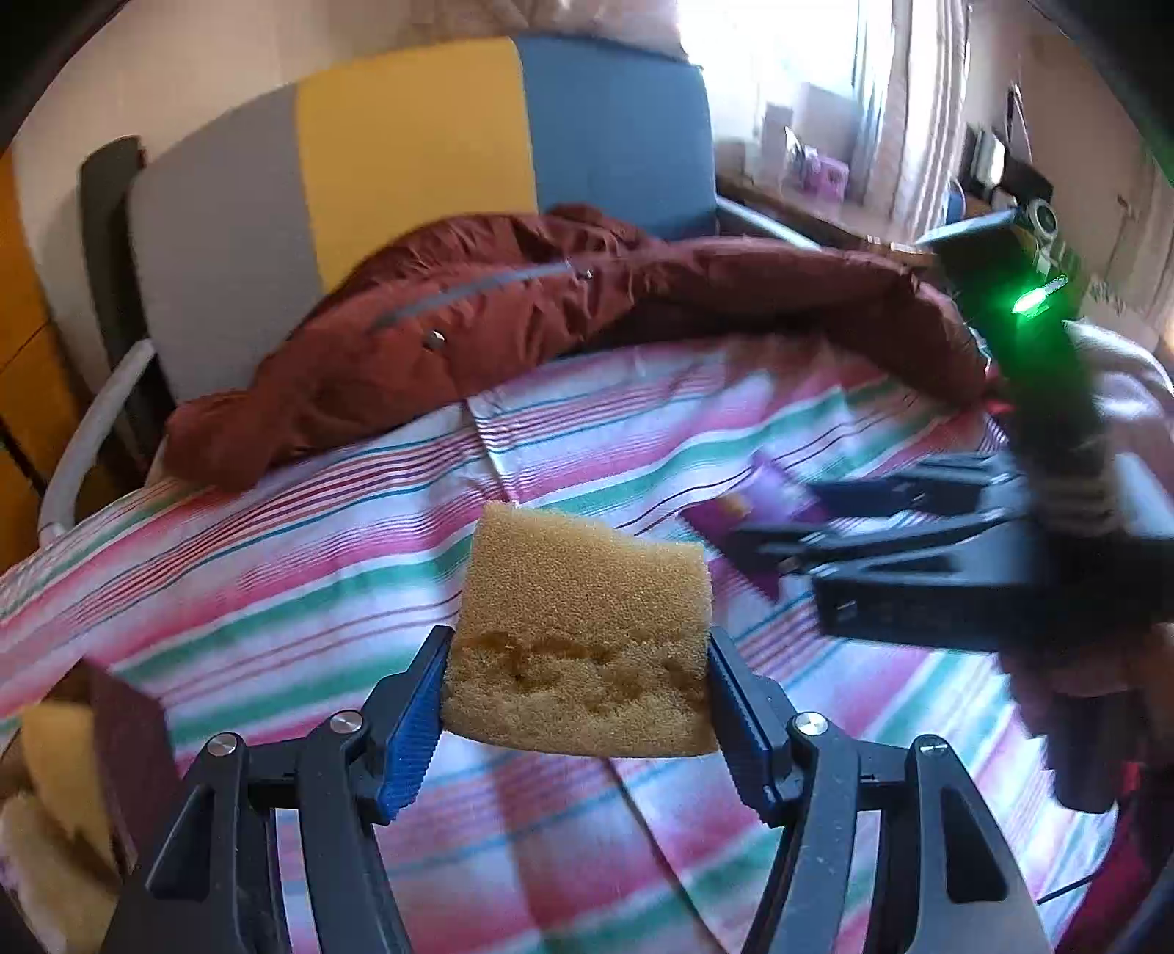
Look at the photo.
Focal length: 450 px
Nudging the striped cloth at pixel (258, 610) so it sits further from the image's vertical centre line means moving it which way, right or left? left
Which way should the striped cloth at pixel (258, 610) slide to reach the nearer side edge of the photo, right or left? left
